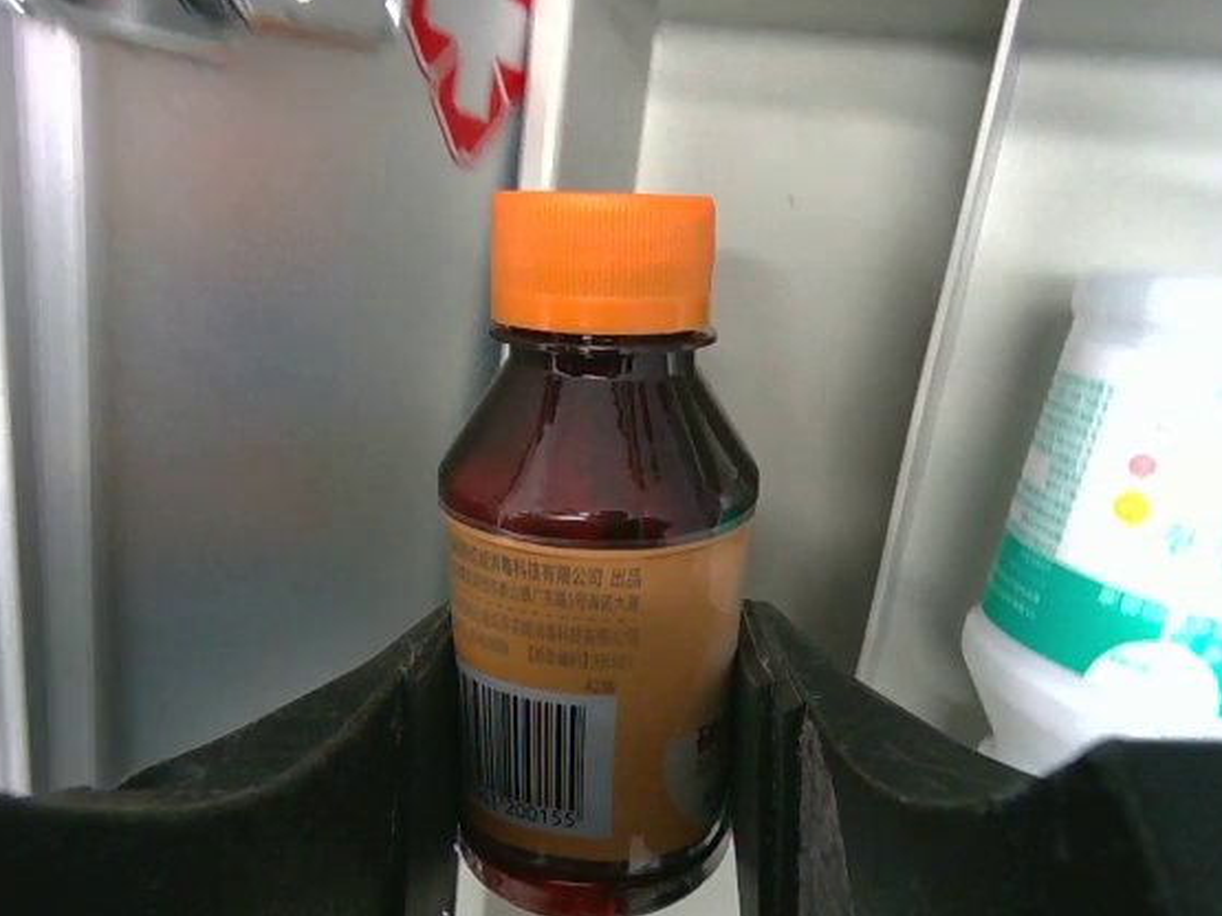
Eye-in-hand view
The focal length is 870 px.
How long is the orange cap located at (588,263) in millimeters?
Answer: About 27 millimetres
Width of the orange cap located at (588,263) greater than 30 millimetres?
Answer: No
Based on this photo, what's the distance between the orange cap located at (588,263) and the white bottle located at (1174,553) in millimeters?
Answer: About 83 millimetres
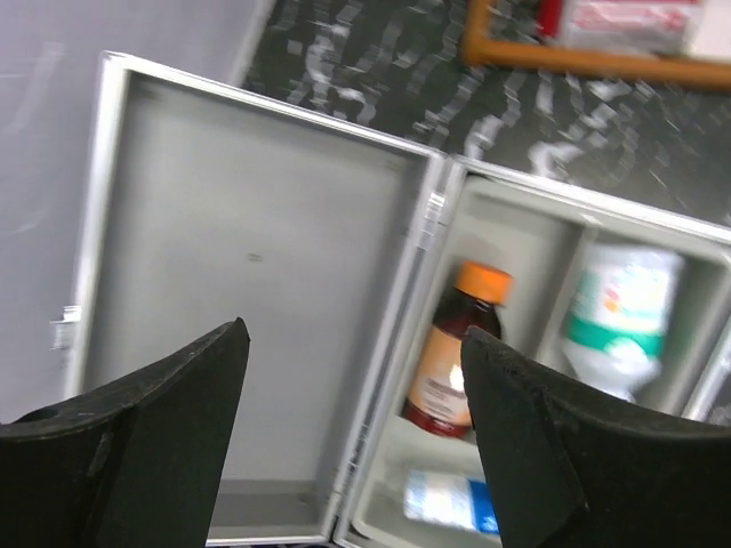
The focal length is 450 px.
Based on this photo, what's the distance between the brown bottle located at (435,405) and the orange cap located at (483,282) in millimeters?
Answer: About 74 millimetres
